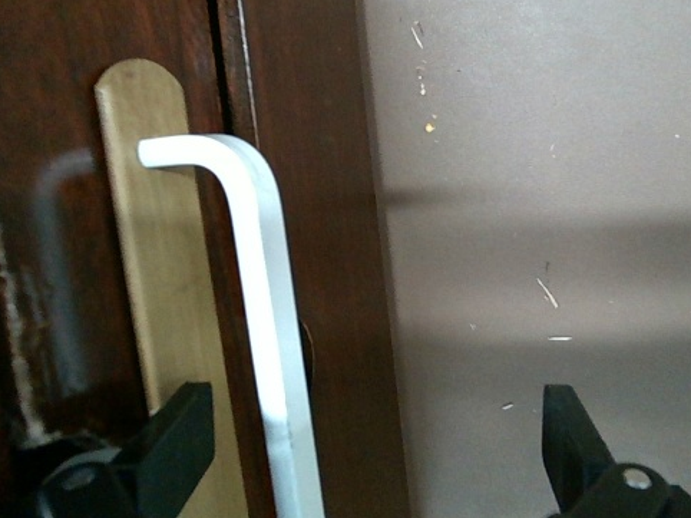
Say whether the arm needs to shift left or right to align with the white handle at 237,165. The white handle at 237,165? left.
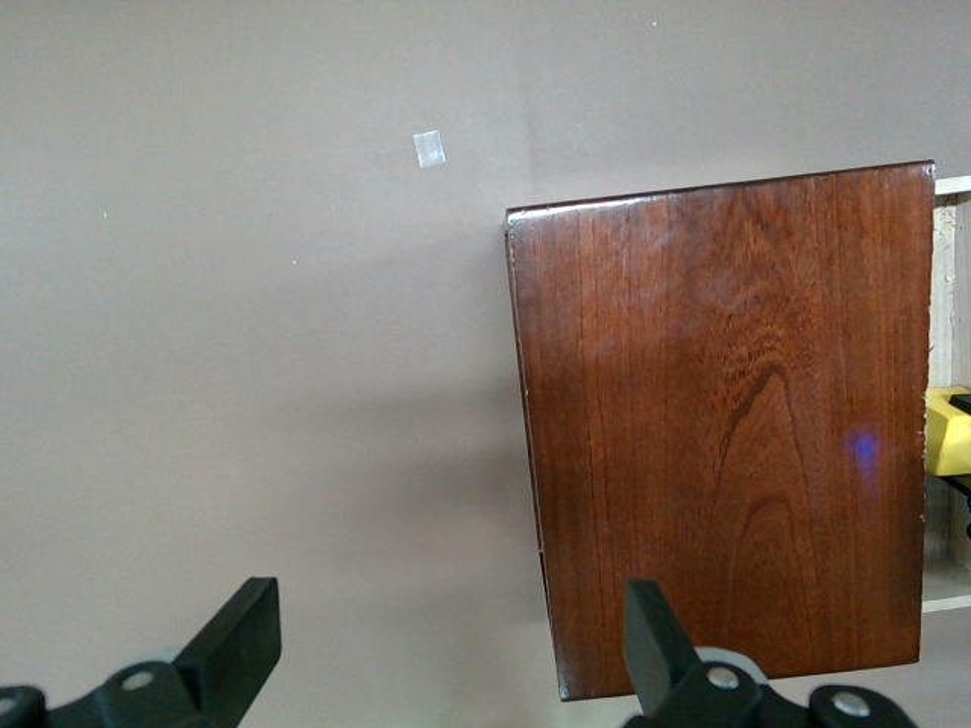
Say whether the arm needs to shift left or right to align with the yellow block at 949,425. The yellow block at 949,425? right.
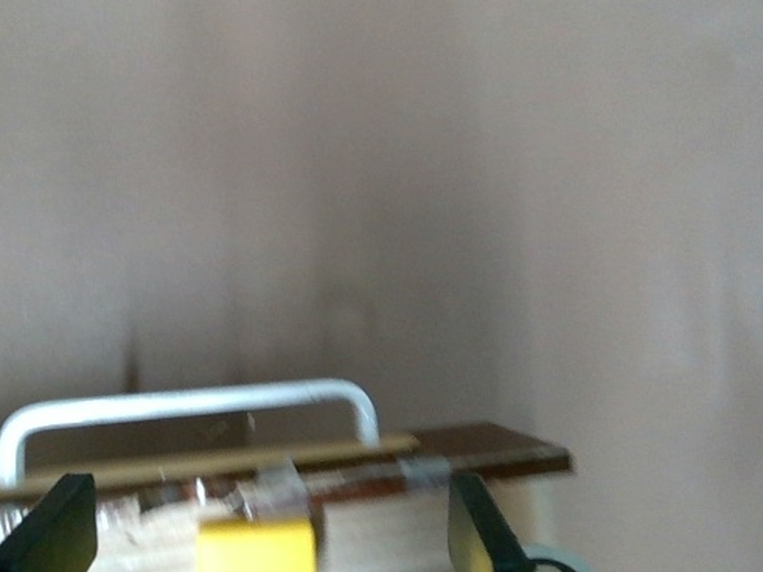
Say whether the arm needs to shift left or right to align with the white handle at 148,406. The white handle at 148,406? left.
